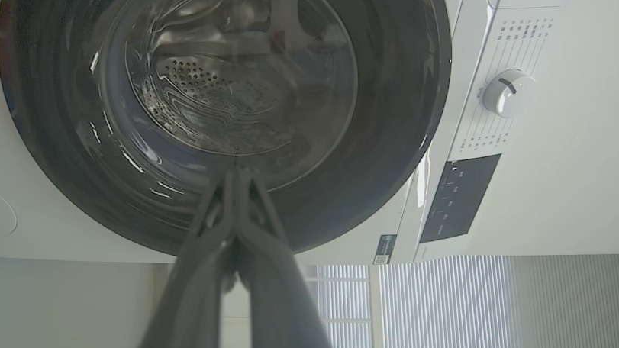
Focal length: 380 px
distance camera to the washing machine door at pixel <70, 140>:
411 millimeters.
distance camera to the spot at <596, 99>:
546 millimeters.
distance camera to the spot at <31, 169>:
468 millimeters.
distance camera to the spot at <356, 156>:
488 millimeters.
distance camera to the spot at <616, 20>:
480 millimeters.
distance camera to the spot at <423, 41>:
401 millimeters.
the spot at <178, 94> distance from lens:
474 millimeters.
